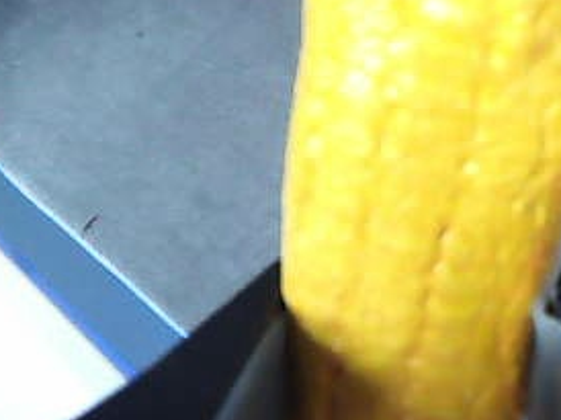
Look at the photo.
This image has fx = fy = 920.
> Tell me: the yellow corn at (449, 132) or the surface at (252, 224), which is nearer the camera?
yellow corn at (449, 132)
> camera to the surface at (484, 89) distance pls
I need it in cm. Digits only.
9.4
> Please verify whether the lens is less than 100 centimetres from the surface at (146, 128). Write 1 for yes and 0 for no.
1
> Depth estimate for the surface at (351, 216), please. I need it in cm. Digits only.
10.3
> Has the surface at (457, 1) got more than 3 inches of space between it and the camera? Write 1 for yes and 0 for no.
1
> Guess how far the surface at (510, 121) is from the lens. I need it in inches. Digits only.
3.8
